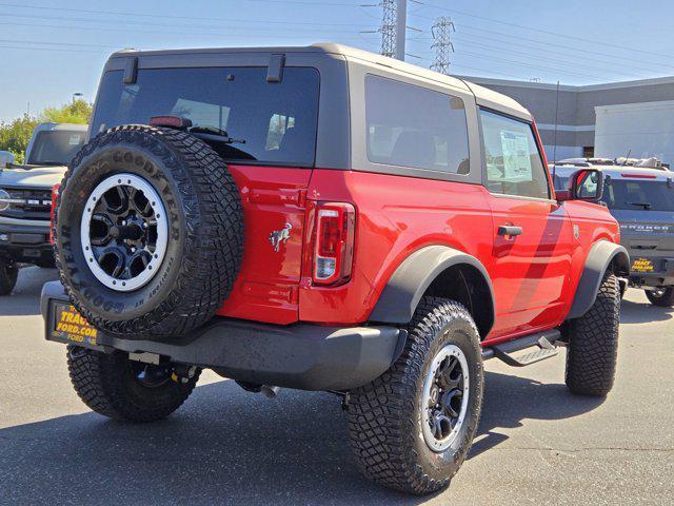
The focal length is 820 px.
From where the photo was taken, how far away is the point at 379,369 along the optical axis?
11.7 ft

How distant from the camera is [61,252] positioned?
3664mm

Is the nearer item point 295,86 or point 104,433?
point 295,86

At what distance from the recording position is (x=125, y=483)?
3.91 metres

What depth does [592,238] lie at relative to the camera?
5.97 metres

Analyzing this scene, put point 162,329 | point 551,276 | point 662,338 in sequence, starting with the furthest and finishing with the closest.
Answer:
point 662,338 > point 551,276 > point 162,329

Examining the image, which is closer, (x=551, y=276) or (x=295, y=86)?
(x=295, y=86)

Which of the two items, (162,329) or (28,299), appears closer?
(162,329)

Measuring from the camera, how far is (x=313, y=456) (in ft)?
14.5

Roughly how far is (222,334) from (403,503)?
118 centimetres

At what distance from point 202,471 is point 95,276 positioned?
3.91ft

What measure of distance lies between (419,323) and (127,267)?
134cm

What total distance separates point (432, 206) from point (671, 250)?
7728mm

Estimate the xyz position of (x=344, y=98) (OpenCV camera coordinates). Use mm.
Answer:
(35, -688, 3652)

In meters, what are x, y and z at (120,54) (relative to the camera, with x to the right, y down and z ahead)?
(-1.16, -1.07, 4.41)

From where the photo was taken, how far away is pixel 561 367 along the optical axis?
7.22 metres

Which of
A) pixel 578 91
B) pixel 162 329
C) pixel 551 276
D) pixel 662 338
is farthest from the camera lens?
pixel 578 91

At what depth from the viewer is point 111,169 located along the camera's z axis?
3.52 metres

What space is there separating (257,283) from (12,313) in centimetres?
621

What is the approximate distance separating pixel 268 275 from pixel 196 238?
40cm

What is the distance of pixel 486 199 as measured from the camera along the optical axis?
4582 millimetres

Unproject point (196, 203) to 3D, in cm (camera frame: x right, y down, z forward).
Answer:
(-57, -20, 335)

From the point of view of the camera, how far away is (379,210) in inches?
142
